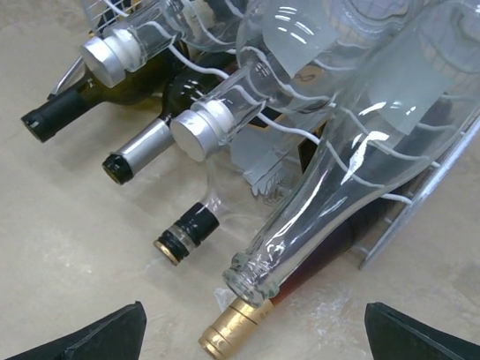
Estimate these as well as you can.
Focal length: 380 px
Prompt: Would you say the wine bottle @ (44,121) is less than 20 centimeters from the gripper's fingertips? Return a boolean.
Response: false

